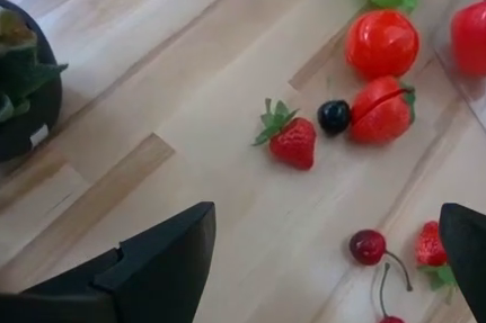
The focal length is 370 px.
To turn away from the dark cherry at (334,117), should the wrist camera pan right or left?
Left.
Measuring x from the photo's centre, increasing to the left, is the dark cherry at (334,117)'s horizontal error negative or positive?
Negative.
